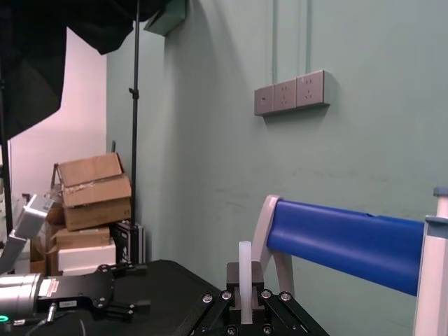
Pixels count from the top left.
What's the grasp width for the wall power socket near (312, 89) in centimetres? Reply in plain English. The span of the wall power socket near (312, 89) from edge to edge is 8.8 centimetres.
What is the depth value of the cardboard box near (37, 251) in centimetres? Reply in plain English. The z-distance from the camera to the cardboard box near (37, 251) is 213.0 centimetres.
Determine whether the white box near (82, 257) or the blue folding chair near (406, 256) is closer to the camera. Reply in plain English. For the white box near (82, 257) versus the blue folding chair near (406, 256), closer to the camera is the blue folding chair.
